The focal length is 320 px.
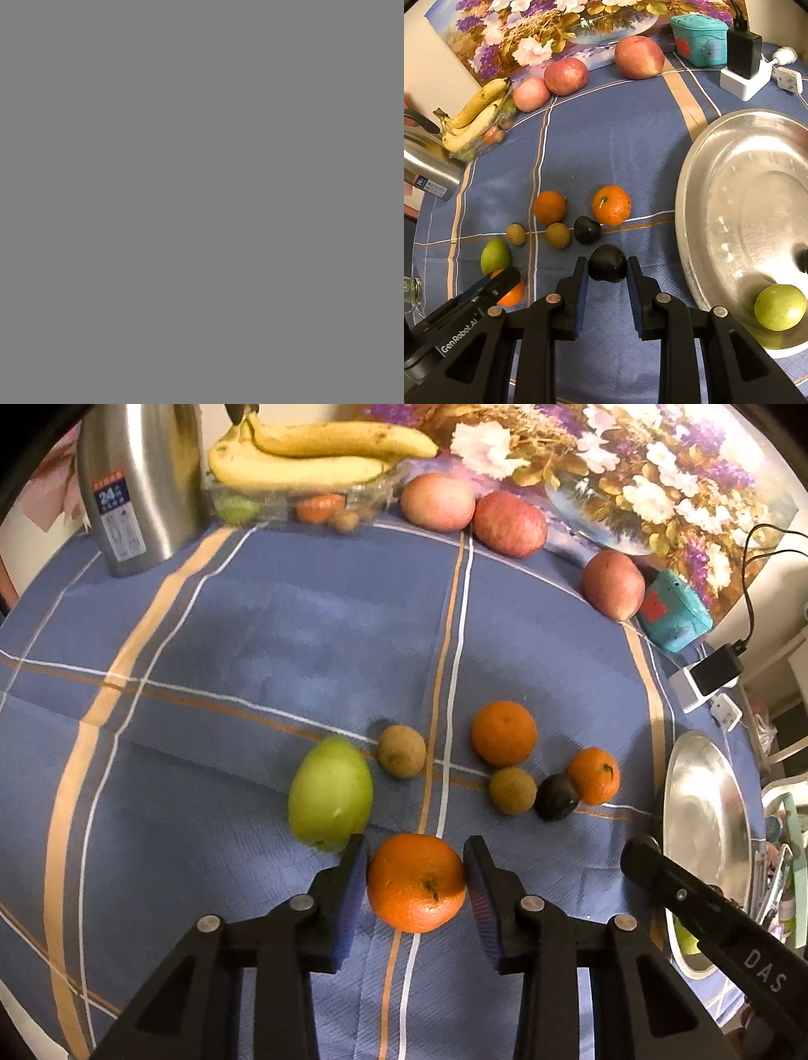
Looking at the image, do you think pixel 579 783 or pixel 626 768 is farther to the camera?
pixel 626 768

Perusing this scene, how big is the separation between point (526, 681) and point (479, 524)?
0.184 meters

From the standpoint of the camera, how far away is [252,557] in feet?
0.697

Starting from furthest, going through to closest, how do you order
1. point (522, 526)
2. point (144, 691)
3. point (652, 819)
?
point (522, 526) > point (652, 819) > point (144, 691)

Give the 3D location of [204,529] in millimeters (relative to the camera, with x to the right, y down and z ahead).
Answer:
(-200, -207, 223)

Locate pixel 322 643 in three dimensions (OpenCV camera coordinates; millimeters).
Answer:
(-50, -56, 188)

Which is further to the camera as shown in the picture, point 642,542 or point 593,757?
point 642,542

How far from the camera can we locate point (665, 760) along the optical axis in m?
0.214

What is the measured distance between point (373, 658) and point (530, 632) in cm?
13.1

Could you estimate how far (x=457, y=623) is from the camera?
0.218m

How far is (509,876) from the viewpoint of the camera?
0.088 meters

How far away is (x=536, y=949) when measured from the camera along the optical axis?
0.187 ft

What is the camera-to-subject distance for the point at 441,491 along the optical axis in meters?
0.233

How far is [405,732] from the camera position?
15.7cm

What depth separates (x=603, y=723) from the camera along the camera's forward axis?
0.211m

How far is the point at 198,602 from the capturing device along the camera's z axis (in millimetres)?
185

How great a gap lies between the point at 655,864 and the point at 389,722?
158 mm

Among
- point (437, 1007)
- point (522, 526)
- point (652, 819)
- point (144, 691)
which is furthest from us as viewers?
point (522, 526)

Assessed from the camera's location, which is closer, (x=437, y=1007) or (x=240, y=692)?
(x=437, y=1007)

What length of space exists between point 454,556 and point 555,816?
234 millimetres

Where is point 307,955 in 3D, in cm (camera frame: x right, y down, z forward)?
(-2.4, 5.4, 6.1)

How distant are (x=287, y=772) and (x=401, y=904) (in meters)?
0.088

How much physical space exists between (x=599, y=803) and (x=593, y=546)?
32.8cm
